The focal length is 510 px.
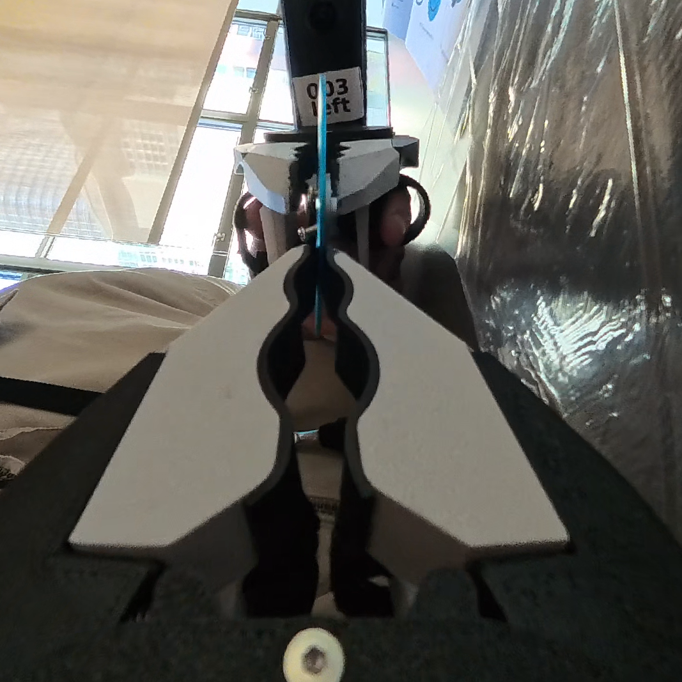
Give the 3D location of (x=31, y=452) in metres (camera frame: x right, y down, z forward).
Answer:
(-0.168, 0.059, 0.278)

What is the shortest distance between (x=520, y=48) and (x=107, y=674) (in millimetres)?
199

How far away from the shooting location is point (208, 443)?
7.8cm

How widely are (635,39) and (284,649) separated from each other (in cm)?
13.3

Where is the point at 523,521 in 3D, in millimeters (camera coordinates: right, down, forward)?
(23, 23, 69)

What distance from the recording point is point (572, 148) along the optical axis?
0.134 m

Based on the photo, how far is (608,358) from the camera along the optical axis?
11.3cm

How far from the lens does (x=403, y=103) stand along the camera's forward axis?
387 mm

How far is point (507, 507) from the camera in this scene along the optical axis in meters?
0.071

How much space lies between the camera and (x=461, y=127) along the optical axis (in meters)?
0.232

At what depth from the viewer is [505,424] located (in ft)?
0.272

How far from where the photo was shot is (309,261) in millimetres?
126

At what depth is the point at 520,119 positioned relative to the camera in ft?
0.553

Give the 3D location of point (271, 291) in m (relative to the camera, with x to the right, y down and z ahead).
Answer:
(-0.015, -0.011, 0.112)
